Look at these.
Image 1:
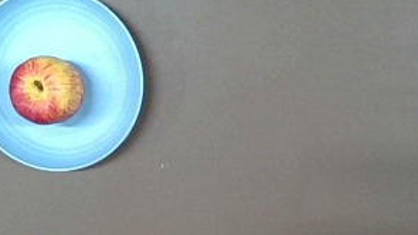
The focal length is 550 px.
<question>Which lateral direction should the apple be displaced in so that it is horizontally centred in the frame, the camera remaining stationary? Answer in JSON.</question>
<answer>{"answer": "right"}</answer>
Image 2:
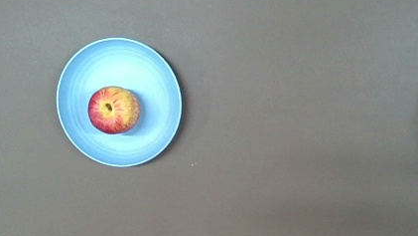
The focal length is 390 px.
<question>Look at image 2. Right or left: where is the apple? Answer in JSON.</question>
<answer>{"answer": "left"}</answer>
